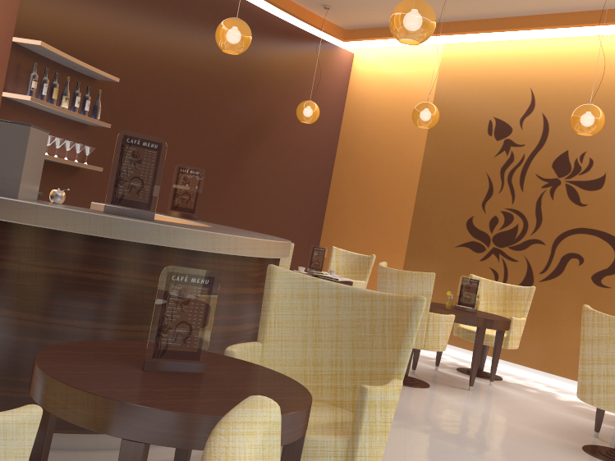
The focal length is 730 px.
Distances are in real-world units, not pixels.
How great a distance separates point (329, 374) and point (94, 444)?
3.83 ft

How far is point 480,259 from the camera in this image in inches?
345

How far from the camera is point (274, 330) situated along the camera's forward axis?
10.5 feet

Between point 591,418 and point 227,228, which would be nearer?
point 227,228

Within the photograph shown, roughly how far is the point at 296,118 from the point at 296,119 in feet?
0.04

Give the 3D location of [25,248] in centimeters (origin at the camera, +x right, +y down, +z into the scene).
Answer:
(-124, 8, 319)

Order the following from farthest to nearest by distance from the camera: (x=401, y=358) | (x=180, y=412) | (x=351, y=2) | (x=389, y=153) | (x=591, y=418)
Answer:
1. (x=389, y=153)
2. (x=351, y=2)
3. (x=591, y=418)
4. (x=401, y=358)
5. (x=180, y=412)

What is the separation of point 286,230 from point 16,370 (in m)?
6.90

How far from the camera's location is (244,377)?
2426 mm

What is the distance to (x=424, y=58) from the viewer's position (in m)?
9.67

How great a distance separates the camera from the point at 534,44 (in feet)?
28.2

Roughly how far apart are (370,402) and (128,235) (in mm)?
1367

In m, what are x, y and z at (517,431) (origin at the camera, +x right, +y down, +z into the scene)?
(1.54, 1.48, 5.40)

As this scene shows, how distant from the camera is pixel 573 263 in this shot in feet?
26.2

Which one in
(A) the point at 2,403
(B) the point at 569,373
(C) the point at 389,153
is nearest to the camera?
(A) the point at 2,403

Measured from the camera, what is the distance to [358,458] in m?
2.68

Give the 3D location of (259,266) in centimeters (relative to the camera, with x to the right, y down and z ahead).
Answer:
(-27, 20, 406)

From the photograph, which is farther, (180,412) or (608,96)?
(608,96)

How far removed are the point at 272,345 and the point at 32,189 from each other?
1.34m

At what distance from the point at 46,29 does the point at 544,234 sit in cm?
561

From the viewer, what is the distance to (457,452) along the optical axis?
4.55 metres

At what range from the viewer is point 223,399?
2103mm
